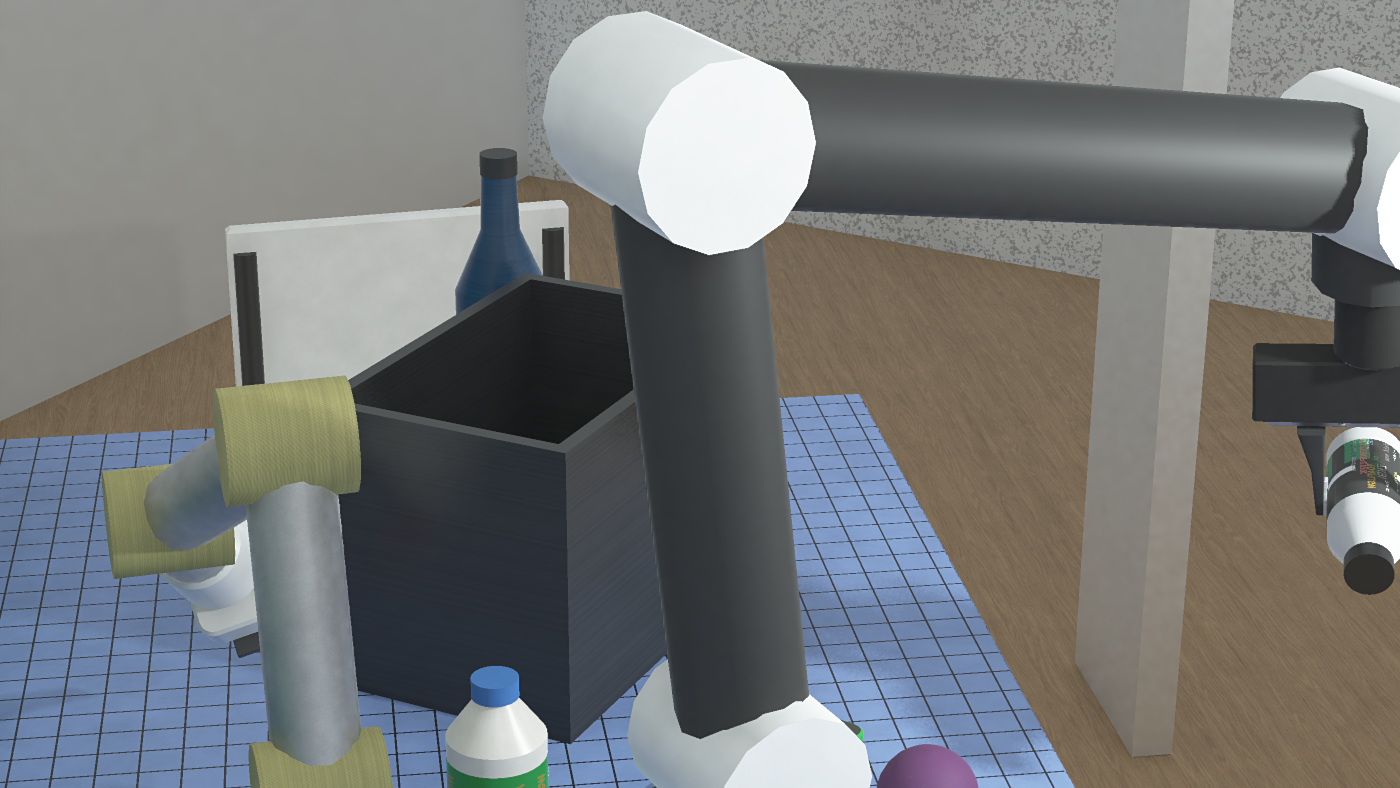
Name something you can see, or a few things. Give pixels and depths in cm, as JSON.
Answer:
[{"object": "bottle", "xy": [496, 737], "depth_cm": 159.3}]

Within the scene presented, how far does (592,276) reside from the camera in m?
5.49

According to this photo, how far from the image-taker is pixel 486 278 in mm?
2069

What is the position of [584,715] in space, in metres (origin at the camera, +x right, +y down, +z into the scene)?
(-0.081, 0.224, 1.802)

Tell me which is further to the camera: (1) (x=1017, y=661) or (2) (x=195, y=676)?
(1) (x=1017, y=661)

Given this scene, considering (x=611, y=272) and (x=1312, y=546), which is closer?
(x=1312, y=546)

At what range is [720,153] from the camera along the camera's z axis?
1.24 m

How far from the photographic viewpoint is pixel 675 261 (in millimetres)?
1271

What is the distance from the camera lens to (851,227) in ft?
18.88

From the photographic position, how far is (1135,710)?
3596 millimetres

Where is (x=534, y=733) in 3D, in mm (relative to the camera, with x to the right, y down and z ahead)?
(-103, 211, 1606)

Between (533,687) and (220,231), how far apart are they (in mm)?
3550

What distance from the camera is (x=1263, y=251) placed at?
528.1 centimetres

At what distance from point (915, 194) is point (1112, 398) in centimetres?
235.6

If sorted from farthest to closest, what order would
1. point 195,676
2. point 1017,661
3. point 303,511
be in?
point 1017,661
point 195,676
point 303,511

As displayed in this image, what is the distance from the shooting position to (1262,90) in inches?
203.53

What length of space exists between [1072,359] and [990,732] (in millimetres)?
3303

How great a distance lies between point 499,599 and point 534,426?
0.32 meters
